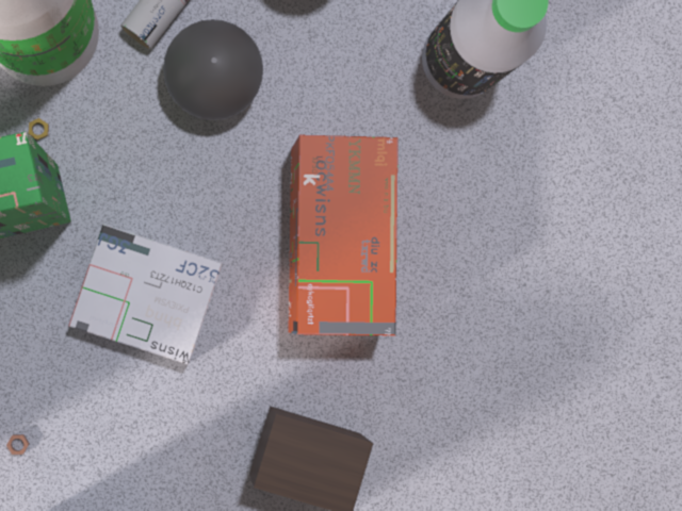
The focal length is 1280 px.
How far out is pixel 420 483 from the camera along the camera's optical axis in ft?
2.920

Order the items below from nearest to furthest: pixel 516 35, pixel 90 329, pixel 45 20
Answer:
1. pixel 45 20
2. pixel 516 35
3. pixel 90 329

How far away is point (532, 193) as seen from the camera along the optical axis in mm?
908

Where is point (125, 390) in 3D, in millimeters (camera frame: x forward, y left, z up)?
(870, 147, -92)

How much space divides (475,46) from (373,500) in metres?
0.321

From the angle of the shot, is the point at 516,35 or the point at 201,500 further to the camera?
the point at 201,500

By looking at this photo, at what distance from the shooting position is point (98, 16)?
87.8 cm

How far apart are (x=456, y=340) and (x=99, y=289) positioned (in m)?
0.249

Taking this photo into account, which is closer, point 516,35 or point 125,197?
point 516,35

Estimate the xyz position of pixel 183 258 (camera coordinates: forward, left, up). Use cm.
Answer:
(84.9, 10.5, -0.2)

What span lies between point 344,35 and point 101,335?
268mm

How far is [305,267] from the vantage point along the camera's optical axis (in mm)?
816

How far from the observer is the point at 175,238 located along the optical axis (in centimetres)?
87.8

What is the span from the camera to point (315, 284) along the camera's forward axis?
2.677 feet

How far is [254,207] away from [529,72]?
21.7 centimetres

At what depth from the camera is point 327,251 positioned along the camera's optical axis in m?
0.818

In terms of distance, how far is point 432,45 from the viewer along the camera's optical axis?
34.01 inches
